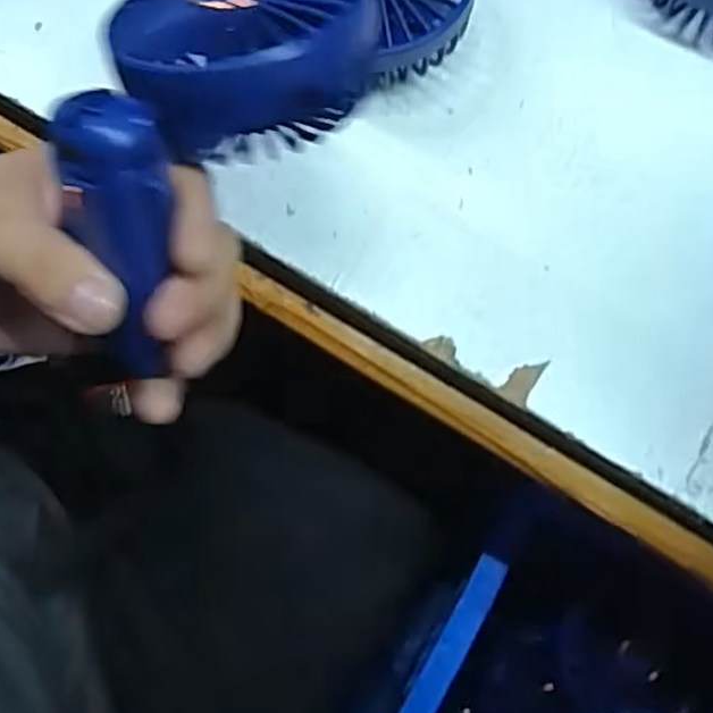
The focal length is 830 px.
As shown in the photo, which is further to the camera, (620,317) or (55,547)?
(55,547)

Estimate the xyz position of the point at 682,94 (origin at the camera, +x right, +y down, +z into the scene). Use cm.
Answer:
(15.3, -12.4, 39.6)

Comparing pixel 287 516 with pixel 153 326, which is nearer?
pixel 153 326

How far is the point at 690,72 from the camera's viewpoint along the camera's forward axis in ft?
1.305

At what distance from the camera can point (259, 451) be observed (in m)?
0.535

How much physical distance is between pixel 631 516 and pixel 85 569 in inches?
11.04

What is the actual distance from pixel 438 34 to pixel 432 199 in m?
0.073

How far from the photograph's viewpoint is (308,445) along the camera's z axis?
549 millimetres

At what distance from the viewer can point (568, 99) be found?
0.393m

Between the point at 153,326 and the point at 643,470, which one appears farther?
the point at 643,470

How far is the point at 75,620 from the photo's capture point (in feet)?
1.436

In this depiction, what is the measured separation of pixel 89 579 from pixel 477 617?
0.232 meters

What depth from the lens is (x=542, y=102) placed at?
0.393 m

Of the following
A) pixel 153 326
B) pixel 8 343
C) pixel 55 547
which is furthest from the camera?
pixel 55 547

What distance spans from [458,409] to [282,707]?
216 mm

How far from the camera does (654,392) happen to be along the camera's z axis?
369mm

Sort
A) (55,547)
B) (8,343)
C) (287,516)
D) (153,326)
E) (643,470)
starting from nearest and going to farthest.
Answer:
(153,326), (8,343), (643,470), (55,547), (287,516)

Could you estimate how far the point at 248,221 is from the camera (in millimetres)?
375

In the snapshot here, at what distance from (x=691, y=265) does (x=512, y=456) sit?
0.116 m

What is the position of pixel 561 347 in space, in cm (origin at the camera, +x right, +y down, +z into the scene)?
(8.7, -0.5, 37.0)

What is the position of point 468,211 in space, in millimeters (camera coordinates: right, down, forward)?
(50, -67, 381)

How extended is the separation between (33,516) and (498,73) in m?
0.338

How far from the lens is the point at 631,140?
1.284 feet
